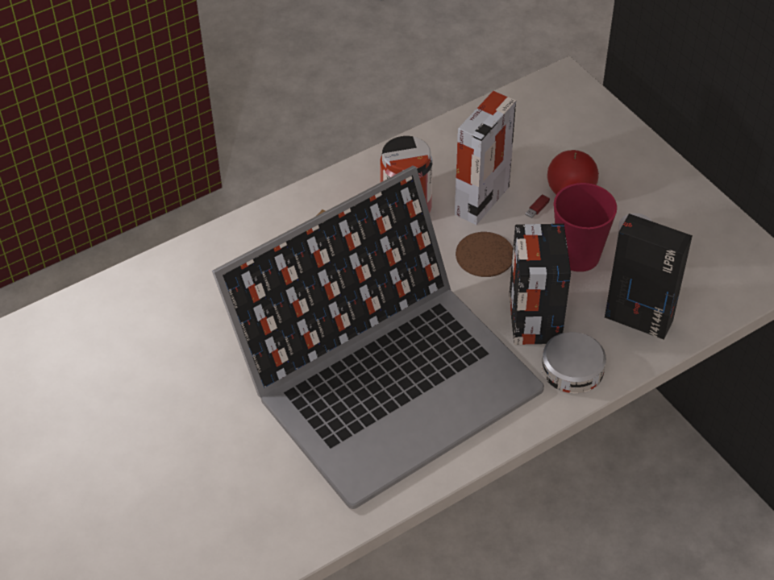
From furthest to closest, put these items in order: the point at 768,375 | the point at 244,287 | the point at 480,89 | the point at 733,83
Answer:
the point at 480,89 > the point at 768,375 > the point at 733,83 > the point at 244,287

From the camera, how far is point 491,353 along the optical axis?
198.6 centimetres

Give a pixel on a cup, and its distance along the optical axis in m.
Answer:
(584, 213), 2.096 m

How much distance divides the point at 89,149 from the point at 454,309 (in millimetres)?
1146

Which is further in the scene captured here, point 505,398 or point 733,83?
point 733,83

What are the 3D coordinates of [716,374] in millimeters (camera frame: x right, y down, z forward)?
(595, 154, 2624)

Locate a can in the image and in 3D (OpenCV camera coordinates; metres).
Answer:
[573,362], at (0.250, 0.098, 1.945)

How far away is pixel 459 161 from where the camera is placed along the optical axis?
2079 millimetres

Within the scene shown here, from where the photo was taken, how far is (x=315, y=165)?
324.5 cm

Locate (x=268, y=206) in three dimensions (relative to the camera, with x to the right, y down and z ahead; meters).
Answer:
(-0.179, -0.126, 2.184)

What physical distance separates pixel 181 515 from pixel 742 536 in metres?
1.208

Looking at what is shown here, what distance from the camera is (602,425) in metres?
2.784

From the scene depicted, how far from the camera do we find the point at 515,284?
6.448ft

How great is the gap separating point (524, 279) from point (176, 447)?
50.6 centimetres

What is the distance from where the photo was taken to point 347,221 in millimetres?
1936

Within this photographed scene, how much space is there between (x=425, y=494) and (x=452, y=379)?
0.179 metres

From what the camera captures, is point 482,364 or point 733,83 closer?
point 482,364

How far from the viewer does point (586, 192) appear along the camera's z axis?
207.0 cm

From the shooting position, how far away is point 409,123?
332.9 cm
